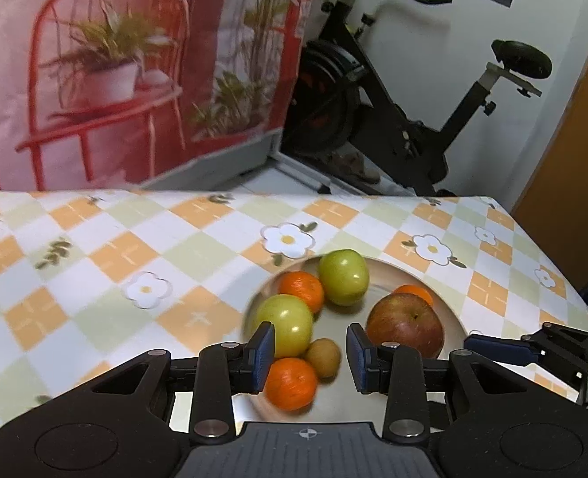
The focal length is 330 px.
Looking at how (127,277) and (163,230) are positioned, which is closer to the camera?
(127,277)

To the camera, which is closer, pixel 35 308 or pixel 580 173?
pixel 35 308

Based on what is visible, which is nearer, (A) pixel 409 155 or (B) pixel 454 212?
(B) pixel 454 212

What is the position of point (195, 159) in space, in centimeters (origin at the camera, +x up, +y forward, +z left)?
(24.7, 98.8, 30.7)

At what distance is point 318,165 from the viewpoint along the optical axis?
1396 mm

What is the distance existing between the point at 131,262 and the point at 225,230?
109mm

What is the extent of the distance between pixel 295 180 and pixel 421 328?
1.186 m

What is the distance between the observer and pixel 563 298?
0.359 metres

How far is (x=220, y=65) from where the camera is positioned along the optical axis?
85.0cm

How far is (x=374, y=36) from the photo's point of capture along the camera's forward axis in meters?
1.225

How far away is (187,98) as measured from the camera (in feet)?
2.704

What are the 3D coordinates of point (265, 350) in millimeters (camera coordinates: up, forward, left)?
(-42, 121, 11)

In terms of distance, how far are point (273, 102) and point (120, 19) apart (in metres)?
0.673

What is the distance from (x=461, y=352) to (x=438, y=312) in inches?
8.31

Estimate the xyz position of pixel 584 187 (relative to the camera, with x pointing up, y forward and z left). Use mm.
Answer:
(135, 560, -693)

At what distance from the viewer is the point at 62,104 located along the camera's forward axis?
53.4cm

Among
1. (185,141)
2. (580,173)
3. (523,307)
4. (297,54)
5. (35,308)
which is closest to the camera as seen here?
(35,308)

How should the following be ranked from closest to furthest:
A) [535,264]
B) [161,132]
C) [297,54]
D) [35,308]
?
[35,308] → [535,264] → [161,132] → [297,54]

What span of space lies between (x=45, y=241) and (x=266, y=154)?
3.553 ft

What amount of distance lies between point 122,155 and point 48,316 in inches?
24.66

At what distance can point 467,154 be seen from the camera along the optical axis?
49.03 inches

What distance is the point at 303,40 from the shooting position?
1.136 metres

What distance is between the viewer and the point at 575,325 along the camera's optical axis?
1.050ft
